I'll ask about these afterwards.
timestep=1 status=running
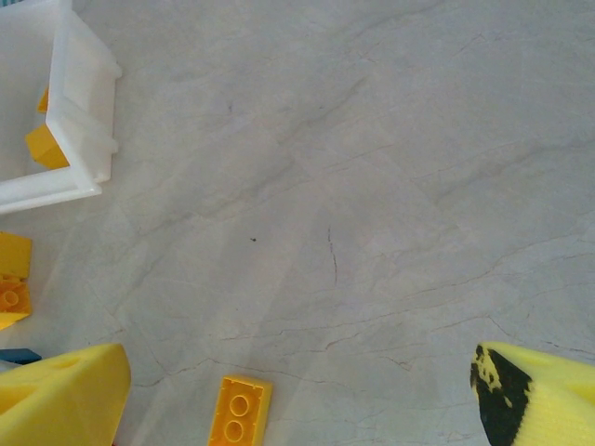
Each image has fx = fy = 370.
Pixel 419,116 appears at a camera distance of 11.7 inches.
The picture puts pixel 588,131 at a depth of 10.4 inches.
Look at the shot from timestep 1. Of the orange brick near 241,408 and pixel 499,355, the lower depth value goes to pixel 499,355.
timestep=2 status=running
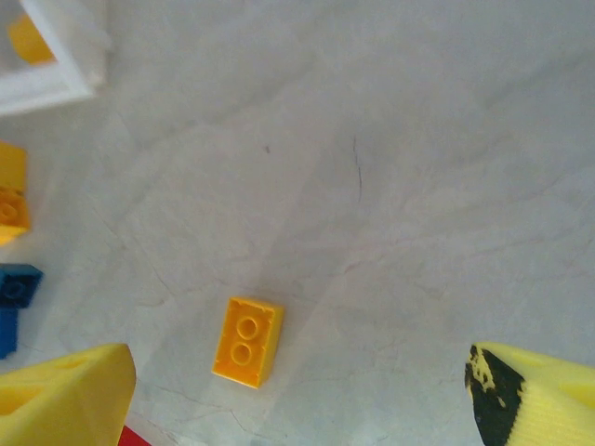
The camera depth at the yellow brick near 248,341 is 8.8 inches.
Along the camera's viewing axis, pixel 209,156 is 10.7 inches out.
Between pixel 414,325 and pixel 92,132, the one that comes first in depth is pixel 414,325.
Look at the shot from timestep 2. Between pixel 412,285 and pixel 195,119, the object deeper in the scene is pixel 195,119.
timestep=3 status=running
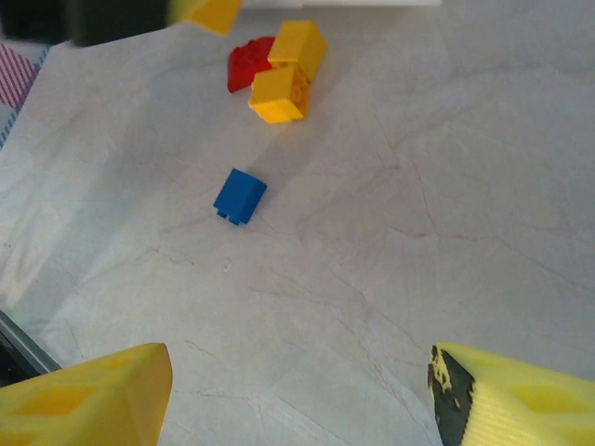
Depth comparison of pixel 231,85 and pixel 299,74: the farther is pixel 231,85.
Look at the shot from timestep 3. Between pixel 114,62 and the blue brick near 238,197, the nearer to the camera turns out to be the blue brick near 238,197.
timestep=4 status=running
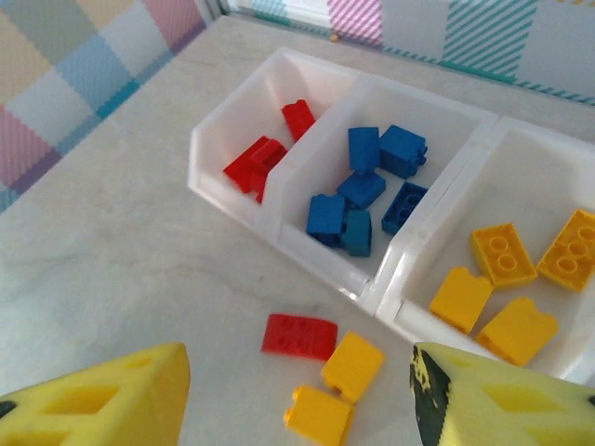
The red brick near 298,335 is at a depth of 11.7 inches.
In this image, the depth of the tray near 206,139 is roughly 14.8 inches.
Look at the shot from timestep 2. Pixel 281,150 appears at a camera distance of 10.1 inches.
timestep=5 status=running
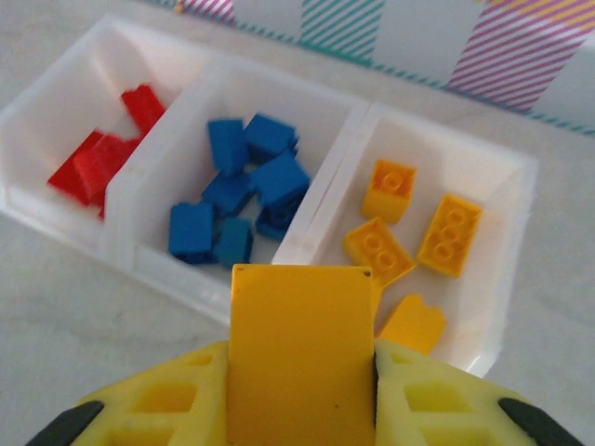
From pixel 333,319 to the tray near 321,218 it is 5.8 inches.
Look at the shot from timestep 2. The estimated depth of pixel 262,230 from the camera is 9.9 inches.
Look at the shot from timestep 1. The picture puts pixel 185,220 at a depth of 12.5 inches.
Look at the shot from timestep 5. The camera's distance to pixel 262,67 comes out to 11.2 inches.
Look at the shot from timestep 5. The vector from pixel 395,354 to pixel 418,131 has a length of 8.4 inches.
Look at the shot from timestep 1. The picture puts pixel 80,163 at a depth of 11.8 inches.
